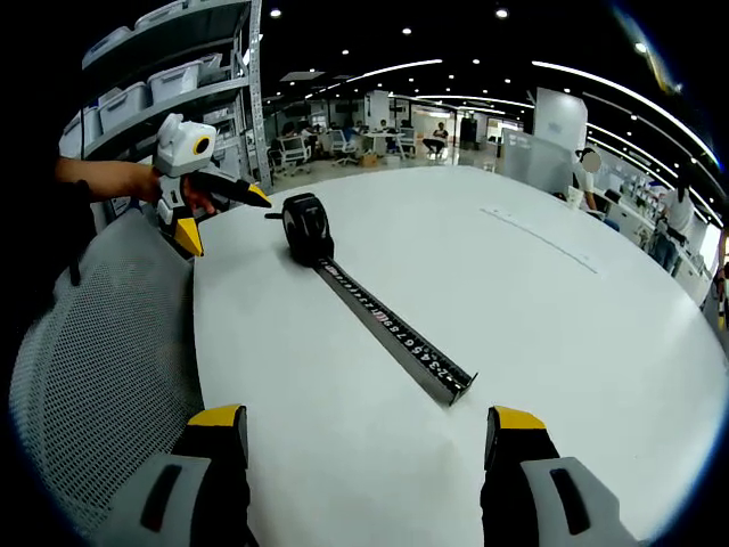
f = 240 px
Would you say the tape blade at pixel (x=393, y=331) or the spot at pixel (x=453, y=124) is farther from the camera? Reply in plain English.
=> the spot at pixel (x=453, y=124)
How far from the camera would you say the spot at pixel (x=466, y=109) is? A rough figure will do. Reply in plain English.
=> About 4.53 m from the camera.
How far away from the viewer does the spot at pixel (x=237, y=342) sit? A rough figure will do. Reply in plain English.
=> 0.21 m, roughly.
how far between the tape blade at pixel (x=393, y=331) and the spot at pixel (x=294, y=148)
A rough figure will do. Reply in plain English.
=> Roughly 5.38 m in a straight line.
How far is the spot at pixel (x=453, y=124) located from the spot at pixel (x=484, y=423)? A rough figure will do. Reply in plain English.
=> ~6.57 m
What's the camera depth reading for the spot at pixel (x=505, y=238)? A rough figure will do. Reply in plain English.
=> Roughly 0.35 m.
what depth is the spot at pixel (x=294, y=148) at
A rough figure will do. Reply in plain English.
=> It's 4.34 m away.
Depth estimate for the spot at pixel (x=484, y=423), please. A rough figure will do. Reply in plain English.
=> The spot at pixel (x=484, y=423) sits about 0.14 m away.
